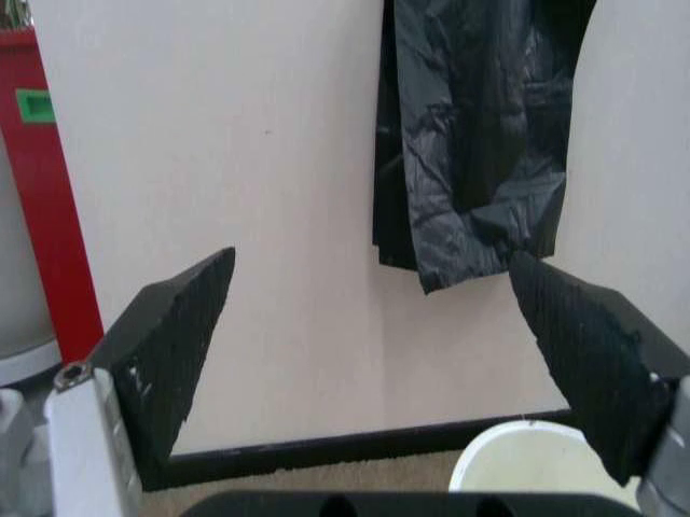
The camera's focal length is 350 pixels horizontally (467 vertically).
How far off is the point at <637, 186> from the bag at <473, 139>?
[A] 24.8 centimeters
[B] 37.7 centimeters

B

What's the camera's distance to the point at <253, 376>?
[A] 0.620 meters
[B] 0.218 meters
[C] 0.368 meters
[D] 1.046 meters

A

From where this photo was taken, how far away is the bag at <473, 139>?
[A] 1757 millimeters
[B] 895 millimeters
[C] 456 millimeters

C

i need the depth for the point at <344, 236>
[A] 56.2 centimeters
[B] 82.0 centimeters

A

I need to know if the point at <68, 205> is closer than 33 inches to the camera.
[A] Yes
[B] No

A

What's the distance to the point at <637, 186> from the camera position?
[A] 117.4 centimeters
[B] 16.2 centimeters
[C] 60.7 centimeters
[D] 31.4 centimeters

C

